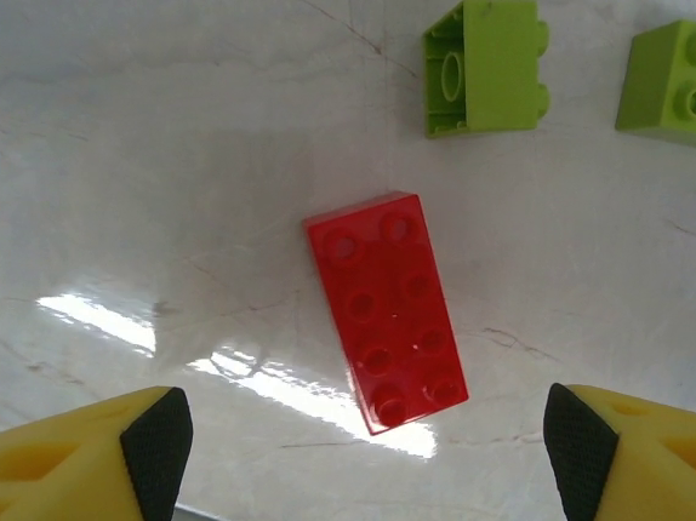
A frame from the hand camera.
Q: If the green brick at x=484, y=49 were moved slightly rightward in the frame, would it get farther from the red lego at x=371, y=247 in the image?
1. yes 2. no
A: 1. yes
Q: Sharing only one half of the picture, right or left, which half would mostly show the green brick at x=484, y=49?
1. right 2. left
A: 1. right
